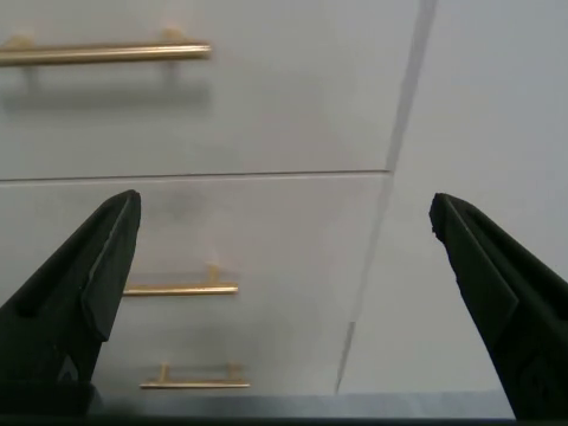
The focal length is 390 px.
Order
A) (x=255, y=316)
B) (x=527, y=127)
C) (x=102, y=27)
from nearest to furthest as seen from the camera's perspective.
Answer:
(x=102, y=27) → (x=527, y=127) → (x=255, y=316)

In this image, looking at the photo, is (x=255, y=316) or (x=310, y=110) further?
(x=255, y=316)

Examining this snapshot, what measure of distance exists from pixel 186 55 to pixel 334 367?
0.52 meters

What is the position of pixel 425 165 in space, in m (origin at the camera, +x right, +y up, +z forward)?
(0.114, 0.039, 0.320)

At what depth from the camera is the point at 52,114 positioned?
25.4 cm

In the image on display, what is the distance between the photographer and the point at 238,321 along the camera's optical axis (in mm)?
475

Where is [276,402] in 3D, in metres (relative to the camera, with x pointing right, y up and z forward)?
(-0.015, -0.342, 0.694)

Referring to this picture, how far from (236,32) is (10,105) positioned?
16.0 cm

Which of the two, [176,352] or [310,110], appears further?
[176,352]

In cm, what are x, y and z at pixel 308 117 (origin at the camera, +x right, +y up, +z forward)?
(1.7, 6.8, 27.8)

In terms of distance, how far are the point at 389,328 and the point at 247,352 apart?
19.5 centimetres

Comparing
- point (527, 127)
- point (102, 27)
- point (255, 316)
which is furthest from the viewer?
point (255, 316)

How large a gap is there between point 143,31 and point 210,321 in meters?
0.35

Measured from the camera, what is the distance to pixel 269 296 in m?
0.43

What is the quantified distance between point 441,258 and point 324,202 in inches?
6.26

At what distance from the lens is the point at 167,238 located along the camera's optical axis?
35.3cm

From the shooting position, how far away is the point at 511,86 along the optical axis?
27.4 centimetres

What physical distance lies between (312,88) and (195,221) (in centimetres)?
15.6

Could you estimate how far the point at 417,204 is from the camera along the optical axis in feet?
1.15

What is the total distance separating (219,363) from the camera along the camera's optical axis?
562 millimetres

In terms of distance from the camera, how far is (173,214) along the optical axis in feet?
1.09

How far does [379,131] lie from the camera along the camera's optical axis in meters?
0.29

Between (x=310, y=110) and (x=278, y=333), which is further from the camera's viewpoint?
(x=278, y=333)
